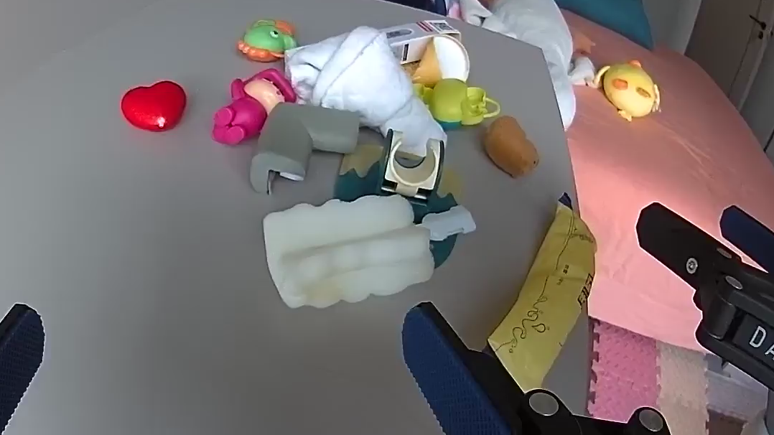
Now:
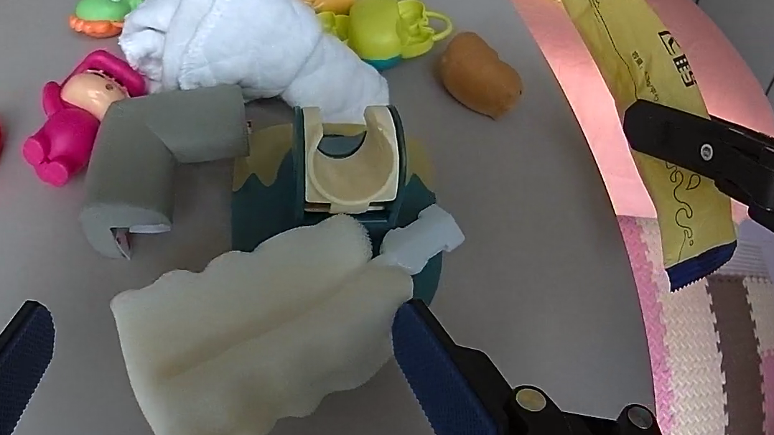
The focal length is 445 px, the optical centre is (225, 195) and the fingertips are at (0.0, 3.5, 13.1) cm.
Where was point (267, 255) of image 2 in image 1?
[357, 205]
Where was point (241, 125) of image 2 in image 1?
[355, 135]
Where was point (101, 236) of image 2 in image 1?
[260, 175]
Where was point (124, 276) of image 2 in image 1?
[265, 205]
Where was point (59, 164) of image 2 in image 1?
[239, 128]
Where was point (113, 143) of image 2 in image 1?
[280, 124]
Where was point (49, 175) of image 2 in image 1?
[227, 135]
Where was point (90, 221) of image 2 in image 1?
[258, 162]
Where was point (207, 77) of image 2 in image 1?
[339, 103]
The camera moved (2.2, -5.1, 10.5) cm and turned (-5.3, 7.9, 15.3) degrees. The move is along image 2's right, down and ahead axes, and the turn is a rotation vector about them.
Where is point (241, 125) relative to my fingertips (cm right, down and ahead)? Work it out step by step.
Match in image 1: (355, 135)
Lens distortion: too large to triangulate
Depth ≈ 16.3 cm
Right of the camera = (x − centre x) × depth / focal length = (241 − 225) × 16.3 / 445 = 0.6 cm
Down from the camera = (y − centre y) × depth / focal length = (125 − 195) × 16.3 / 445 = -2.6 cm
Offset = (right, down, depth) − fingertips = (0.6, -2.6, 16.3) − (0.0, 3.5, 13.1) = (0.6, -6.1, 3.2) cm
Is that point where the fingertips would close? no
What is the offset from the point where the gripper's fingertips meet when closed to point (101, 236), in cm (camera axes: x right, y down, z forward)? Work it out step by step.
Match in image 1: (260, 175)
Lens distortion: small
Without the rotation = (260, 175) rotated by (5.3, -7.9, -15.3) degrees = (187, 133)
Disparity in y = 133 − 236 = -103 px
Pixels from centre = 133 − 195 = -62 px
Depth = (focal length × move down − pixels from centre × move ahead) / disparity = (445 × (-5.1) − (-62) × 10.5) / (-103) = (-2269.5 − (-651)) / (-103) = -1618.5 / (-103) = 15.7 cm
Right of the camera = (x − centre x) × depth / focal length = (101 − 225) × 15.7 / 445 = -4.4 cm
Down from the camera = (y − centre y) × depth / focal length = (236 − 195) × 15.7 / 445 = 1.4 cm
Offset = (right, down, depth) − fingertips = (-4.4, 1.4, 15.7) − (0.0, 3.5, 13.1) = (-4.4, -2.1, 2.6) cm
Is that point where the fingertips would close? no
